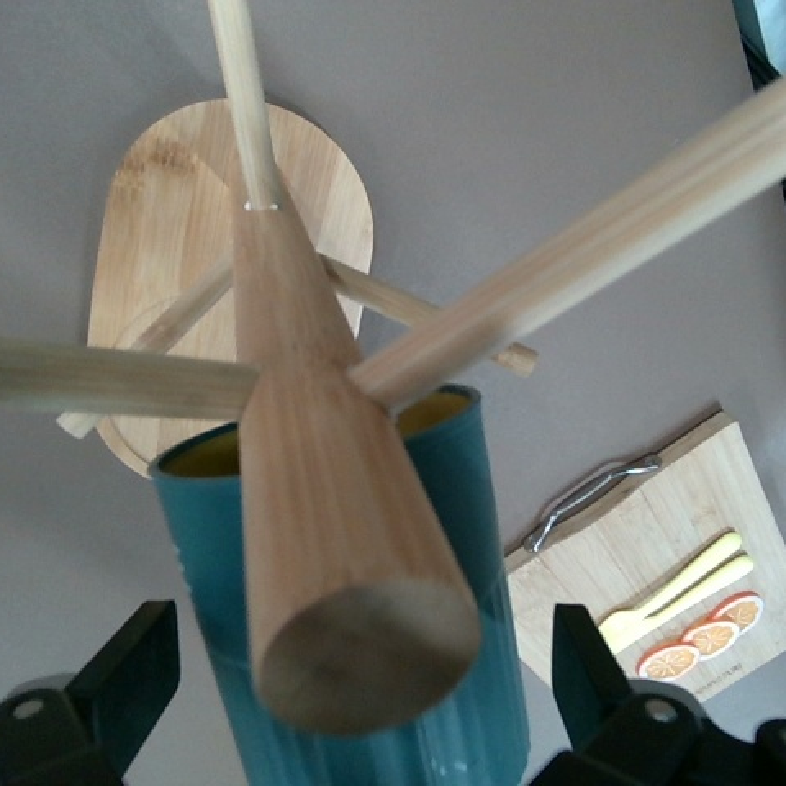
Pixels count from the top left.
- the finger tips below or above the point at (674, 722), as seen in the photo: Above
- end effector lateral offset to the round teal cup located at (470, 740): Right: 2 centimeters
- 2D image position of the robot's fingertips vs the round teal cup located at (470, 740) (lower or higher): Higher
